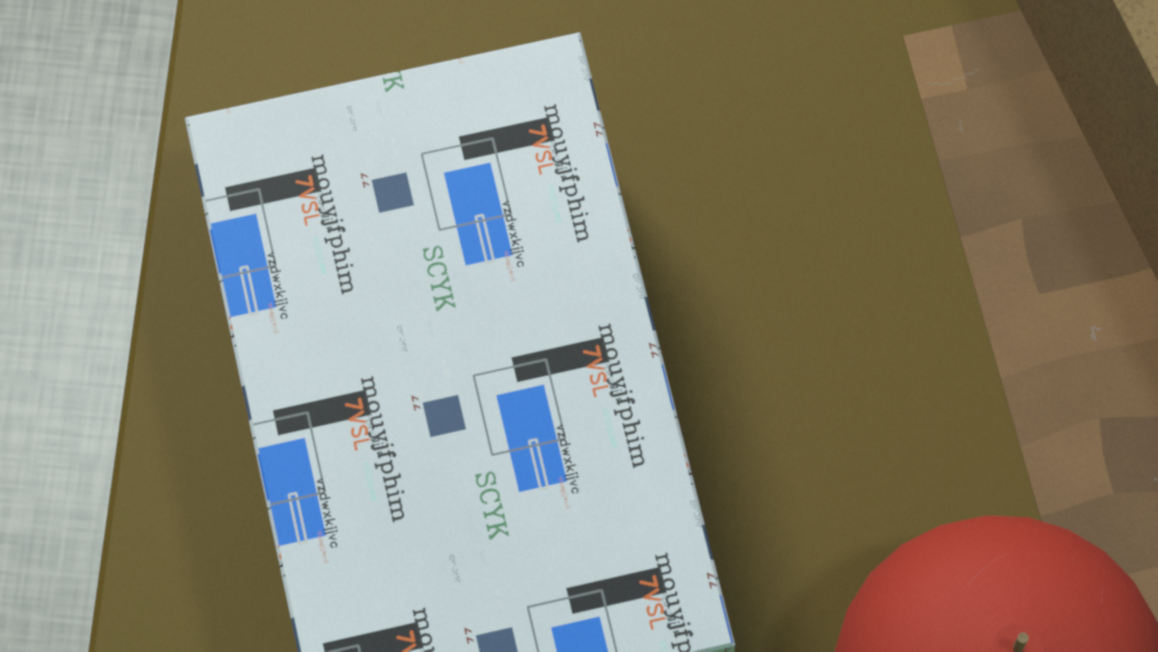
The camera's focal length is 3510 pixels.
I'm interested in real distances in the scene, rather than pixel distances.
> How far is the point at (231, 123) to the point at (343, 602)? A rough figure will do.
The point at (231, 123) and the point at (343, 602) sit about 12 centimeters from each other.
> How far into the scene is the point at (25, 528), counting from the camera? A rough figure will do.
Along the camera's viewing axis, the point at (25, 528) is 188 centimeters out.
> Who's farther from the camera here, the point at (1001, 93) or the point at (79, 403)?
Comparing the point at (1001, 93) with the point at (79, 403), the object at greater depth is the point at (79, 403).
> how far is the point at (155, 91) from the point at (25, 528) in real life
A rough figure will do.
The direct distance between the point at (25, 528) and the point at (155, 91) works out to 26 centimeters.
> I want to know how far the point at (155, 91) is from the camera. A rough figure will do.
The range from the camera to the point at (155, 91) is 196 centimeters.
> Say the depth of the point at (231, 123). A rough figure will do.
From the viewpoint of this photo, the point at (231, 123) is 86 centimeters away.
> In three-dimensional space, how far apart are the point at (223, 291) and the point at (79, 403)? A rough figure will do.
From the point at (223, 291) to the point at (79, 403) it is 107 centimeters.
